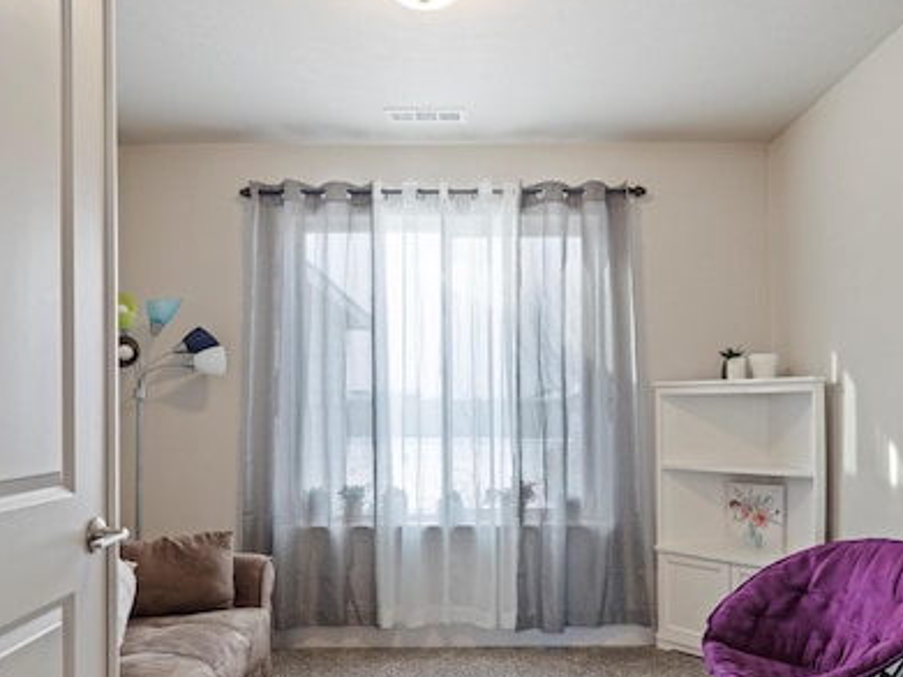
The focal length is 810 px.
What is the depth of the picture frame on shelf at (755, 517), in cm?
385.5
